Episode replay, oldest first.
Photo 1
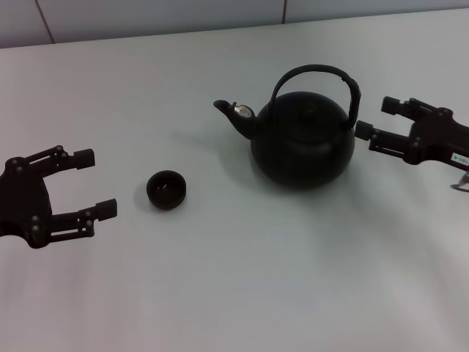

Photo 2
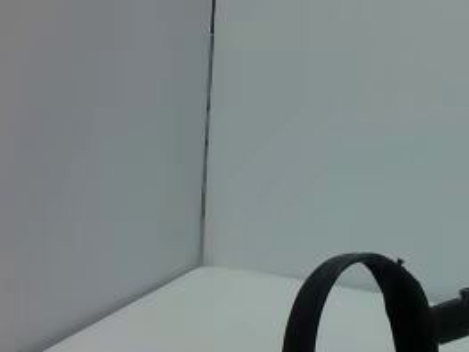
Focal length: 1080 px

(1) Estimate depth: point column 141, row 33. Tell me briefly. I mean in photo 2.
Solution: Roughly 0.812 m from the viewpoint.
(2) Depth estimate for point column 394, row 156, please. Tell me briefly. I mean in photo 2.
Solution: About 0.884 m.
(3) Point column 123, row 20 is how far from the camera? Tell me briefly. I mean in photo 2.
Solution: Roughly 0.785 m.
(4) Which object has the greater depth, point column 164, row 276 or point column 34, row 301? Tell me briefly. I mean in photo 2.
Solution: point column 164, row 276
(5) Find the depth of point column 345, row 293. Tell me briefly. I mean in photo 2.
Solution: 0.895 m.
